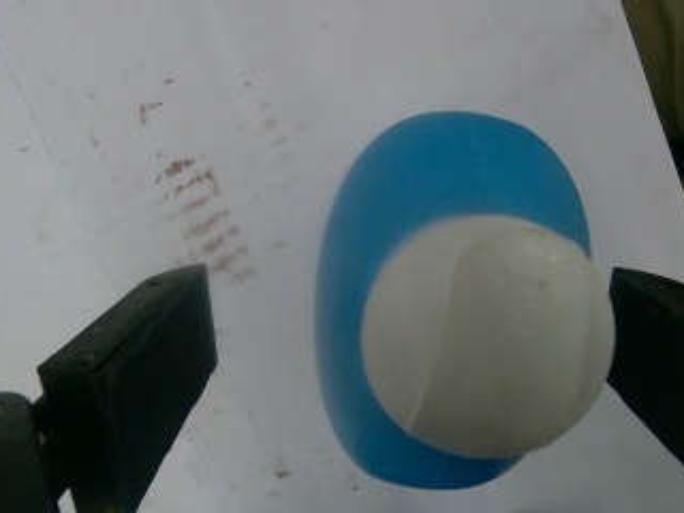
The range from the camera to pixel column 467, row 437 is 6 cm.
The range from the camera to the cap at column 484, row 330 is 5 cm.
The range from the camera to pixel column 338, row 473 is 27 cm.
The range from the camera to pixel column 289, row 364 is 27 cm.
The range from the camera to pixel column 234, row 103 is 26 cm.
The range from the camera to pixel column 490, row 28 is 25 cm.
